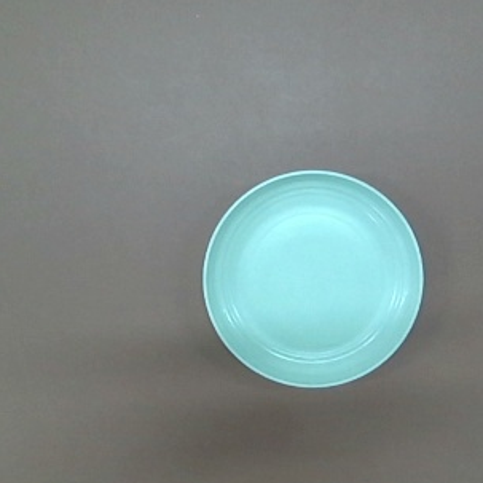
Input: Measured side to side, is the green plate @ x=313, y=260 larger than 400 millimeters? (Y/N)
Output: N.
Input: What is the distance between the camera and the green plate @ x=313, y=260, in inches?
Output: It's about 22.6 inches away.
